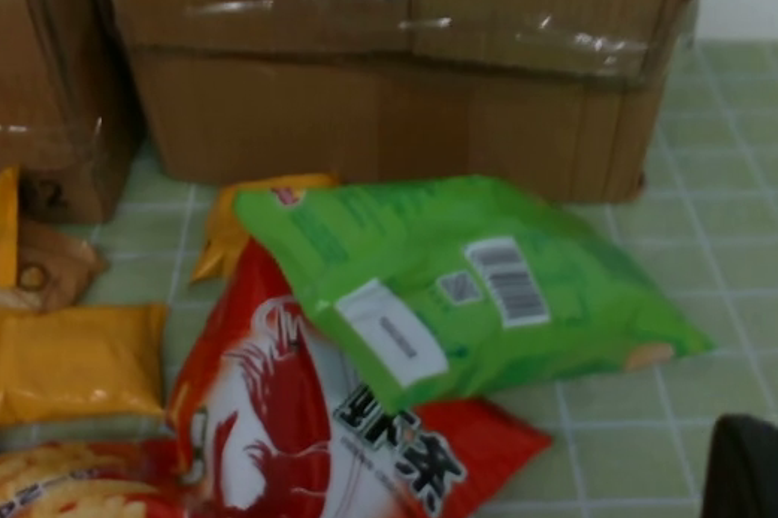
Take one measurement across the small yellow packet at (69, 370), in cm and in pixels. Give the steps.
Real size ~ 5.2 cm
Edges: (69, 309), (70, 418)
Size in the image = sqrt((70 - 69)**2 + (418 - 309)**2) = 109 px
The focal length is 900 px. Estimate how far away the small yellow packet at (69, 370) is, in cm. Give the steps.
Distance = focal length * real size / size in the image = 900 * 5.2 / 109 = 42.9 cm
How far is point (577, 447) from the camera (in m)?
0.40
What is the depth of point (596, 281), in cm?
38.3
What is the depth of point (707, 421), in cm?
41.3
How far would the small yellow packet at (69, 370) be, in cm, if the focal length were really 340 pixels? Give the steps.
Distance = focal length * real size / size in the image = 340 * 5.2 / 109 = 16.2 cm
